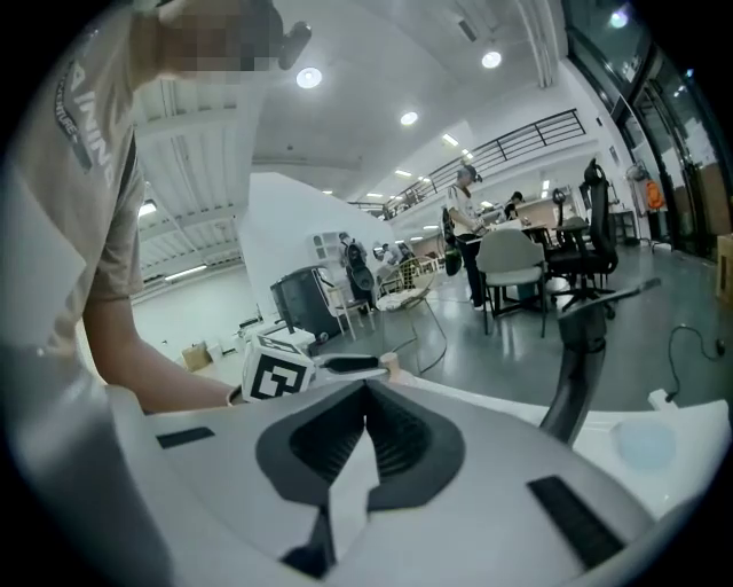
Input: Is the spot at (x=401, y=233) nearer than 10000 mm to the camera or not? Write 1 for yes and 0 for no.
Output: 1
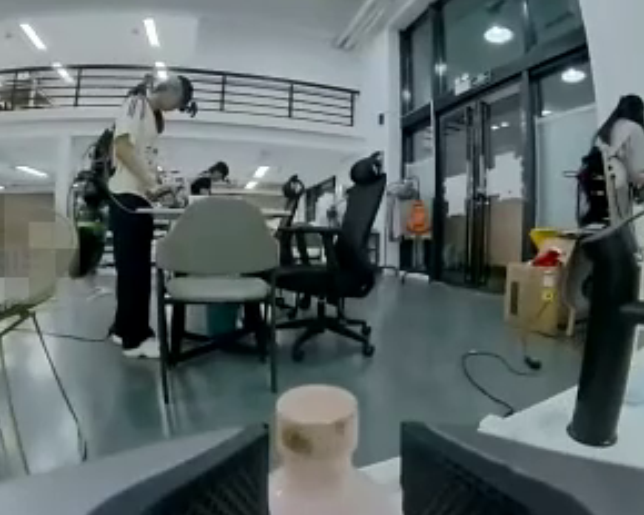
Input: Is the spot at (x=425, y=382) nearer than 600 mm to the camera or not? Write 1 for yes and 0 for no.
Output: 0
